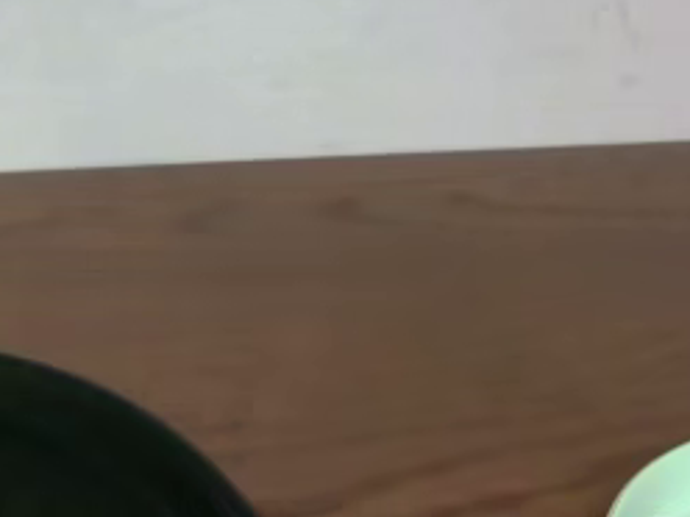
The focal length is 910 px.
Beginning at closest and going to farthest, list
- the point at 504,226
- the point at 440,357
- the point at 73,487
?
1. the point at 73,487
2. the point at 440,357
3. the point at 504,226

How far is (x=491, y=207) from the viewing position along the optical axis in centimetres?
57.3

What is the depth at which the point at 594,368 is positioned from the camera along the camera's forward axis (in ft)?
1.42

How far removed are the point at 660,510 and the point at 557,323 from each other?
0.460 ft

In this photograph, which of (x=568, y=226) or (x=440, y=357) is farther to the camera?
(x=568, y=226)

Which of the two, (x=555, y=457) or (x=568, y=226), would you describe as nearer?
(x=555, y=457)

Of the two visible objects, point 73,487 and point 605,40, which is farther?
point 605,40

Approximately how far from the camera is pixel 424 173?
0.61m

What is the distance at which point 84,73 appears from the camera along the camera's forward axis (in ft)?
1.82

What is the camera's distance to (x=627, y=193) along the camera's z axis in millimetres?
599

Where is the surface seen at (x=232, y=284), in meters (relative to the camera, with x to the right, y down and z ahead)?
(-0.060, 0.014, 0.474)

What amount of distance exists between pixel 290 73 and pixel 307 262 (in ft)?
0.48

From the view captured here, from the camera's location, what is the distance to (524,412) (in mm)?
398

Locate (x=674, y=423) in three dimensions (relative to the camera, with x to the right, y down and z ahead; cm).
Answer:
(13.1, 6.8, 40.0)

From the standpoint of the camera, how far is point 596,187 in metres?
0.61

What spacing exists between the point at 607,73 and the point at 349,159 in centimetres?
17.7

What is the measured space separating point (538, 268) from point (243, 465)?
0.22 metres

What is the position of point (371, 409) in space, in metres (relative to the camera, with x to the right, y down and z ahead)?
(0.010, 0.064, 0.391)

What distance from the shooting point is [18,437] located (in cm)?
34.3

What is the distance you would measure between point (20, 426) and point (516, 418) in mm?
204

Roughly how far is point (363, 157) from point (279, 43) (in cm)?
10.1

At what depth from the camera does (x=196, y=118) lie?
585mm

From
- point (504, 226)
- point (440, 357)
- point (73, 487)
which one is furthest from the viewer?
point (504, 226)
